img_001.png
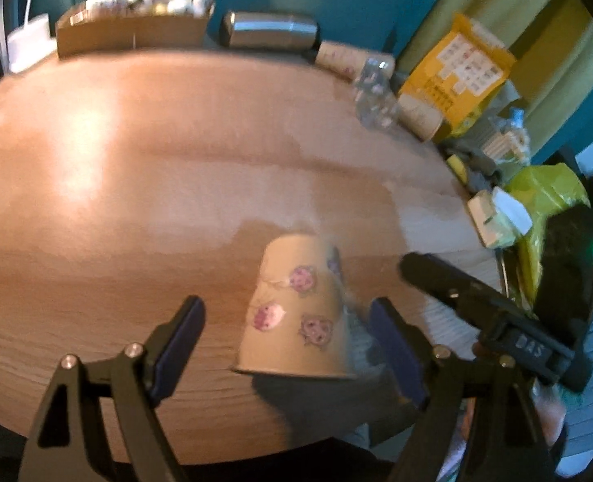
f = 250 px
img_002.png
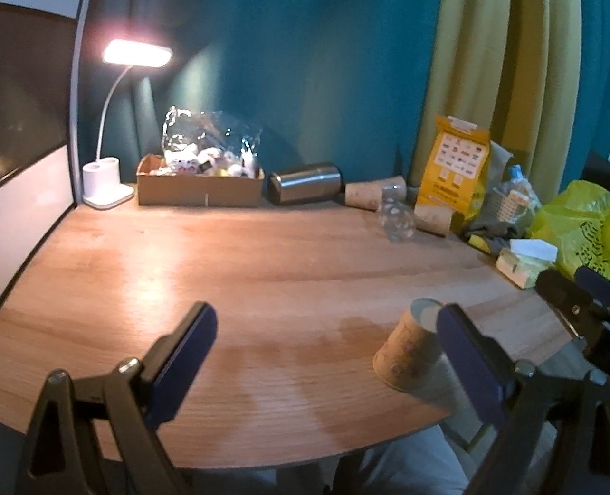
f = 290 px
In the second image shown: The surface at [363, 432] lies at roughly 222 mm from the camera.
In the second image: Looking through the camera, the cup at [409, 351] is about 251 mm away.
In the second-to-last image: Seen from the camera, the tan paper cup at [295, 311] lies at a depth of 116 mm.
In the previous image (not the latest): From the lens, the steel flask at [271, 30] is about 293 mm away.
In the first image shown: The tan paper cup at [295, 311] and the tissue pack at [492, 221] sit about 382 mm from each other.
